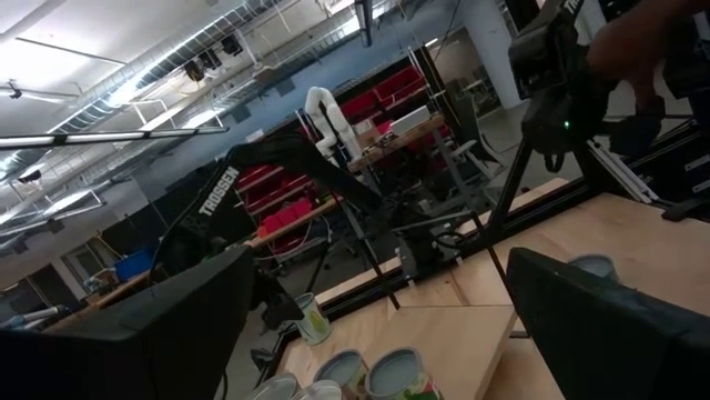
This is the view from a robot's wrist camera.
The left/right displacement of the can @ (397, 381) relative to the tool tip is 3.0 centimeters to the right.
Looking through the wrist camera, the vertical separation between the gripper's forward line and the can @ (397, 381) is 23.7 centimeters down.
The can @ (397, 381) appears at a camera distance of 36.1 centimeters.
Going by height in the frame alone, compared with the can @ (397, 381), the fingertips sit higher.
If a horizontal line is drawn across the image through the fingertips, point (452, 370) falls below it.
